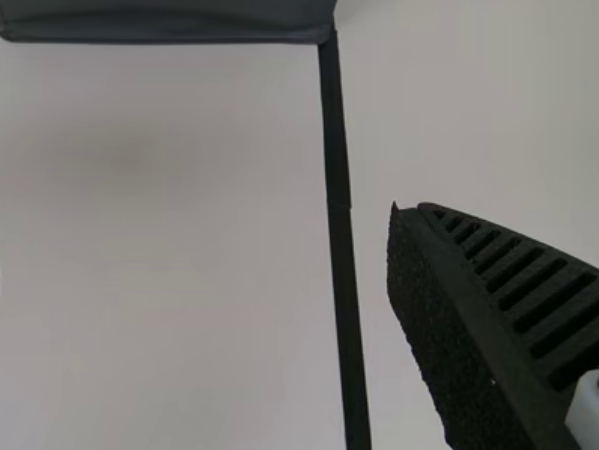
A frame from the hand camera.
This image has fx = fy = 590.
The range from the camera to point (6, 47) is 48.7 centimeters.
From the lens, point (33, 291) is about 41.6 centimeters away.
Comparing how far point (563, 169) and point (91, 447) are from the camera, the nearer is point (91, 447).
From where the picture was taken, point (381, 24) is about 55.1 centimeters away.
Going straight from point (158, 419) to point (6, 47) covers 34.1 centimeters.
From the camera's viewpoint, the farther of point (509, 139) and point (158, 419) is point (509, 139).
